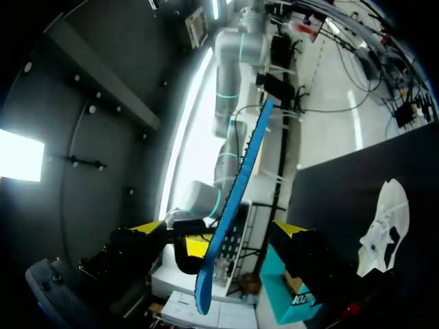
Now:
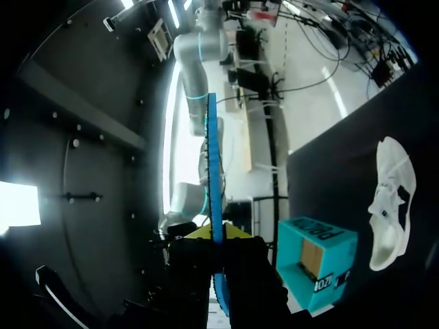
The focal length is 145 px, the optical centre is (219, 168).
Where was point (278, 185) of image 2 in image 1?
[279, 195]
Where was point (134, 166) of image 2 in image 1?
[143, 144]
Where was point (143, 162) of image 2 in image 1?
[153, 142]
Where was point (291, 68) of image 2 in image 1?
[319, 85]
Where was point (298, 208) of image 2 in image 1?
[295, 222]
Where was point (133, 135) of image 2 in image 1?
[150, 114]
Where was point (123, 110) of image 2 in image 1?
[145, 87]
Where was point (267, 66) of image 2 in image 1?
[296, 78]
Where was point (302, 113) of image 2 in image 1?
[319, 132]
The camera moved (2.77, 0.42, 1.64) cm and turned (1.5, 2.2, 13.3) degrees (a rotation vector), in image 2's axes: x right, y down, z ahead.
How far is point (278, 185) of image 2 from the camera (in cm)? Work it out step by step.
In image 1: (279, 195)
Lens distortion: too large to triangulate
Depth by eye ~ 306.5 cm
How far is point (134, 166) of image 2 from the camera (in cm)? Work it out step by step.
In image 1: (143, 144)
Lens distortion: too large to triangulate
Depth by eye ~ 294.7 cm
